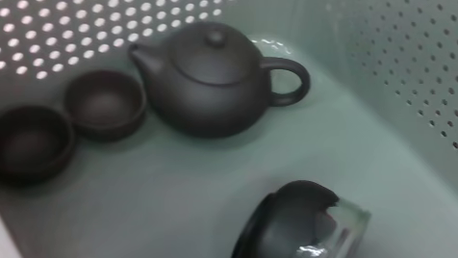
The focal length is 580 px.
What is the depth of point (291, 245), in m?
0.262
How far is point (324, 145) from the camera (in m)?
0.396
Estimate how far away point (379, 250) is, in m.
0.354
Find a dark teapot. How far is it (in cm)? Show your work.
Pixel: (207, 76)
Edge pixels: (150, 100), (275, 57)
Size in the image = √((275 - 150)² + (100 - 57)²) = 132 px
Real size ≈ 8.3 cm
Distance = focal length · real size / size in the image = 580 · 8.3 / 132 = 36.5 cm
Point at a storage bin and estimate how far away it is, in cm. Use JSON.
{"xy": [433, 22], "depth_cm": 33.8}
